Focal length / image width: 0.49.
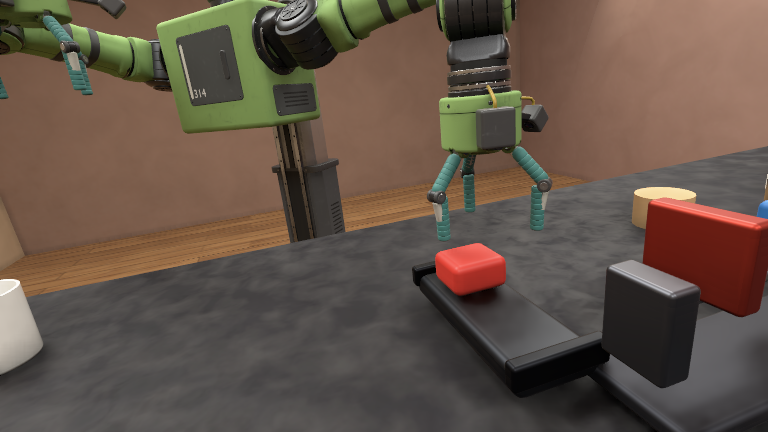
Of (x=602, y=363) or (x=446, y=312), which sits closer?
(x=602, y=363)

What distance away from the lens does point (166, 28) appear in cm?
78.8

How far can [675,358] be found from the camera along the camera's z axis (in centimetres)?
24.4

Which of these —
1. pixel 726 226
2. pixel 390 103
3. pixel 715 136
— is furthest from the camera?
pixel 390 103

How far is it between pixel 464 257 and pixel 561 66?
164.37 inches

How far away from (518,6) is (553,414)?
489.9cm

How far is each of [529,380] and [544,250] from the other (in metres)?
0.329

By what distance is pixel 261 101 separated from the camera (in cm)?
73.3

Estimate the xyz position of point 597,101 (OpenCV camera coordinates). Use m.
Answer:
(1.955, -1.049, 3.564)

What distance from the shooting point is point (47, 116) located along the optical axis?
3.301 meters

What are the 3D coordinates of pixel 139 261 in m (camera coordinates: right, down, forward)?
(-1.905, 0.354, 3.032)

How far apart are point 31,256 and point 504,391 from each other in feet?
14.816

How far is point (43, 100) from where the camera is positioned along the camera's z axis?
10.713 feet

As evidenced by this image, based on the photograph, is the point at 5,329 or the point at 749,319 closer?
the point at 749,319

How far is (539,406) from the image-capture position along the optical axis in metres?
0.306

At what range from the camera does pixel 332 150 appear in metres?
4.093

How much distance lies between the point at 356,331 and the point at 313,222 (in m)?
0.614

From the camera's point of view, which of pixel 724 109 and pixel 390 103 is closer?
pixel 724 109

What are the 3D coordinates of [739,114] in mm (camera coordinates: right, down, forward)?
(2311, -660, 2531)

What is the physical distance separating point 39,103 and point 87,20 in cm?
80.3

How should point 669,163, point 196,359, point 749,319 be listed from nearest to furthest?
point 749,319 → point 196,359 → point 669,163

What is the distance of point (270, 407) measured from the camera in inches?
13.22

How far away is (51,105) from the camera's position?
329.0 centimetres
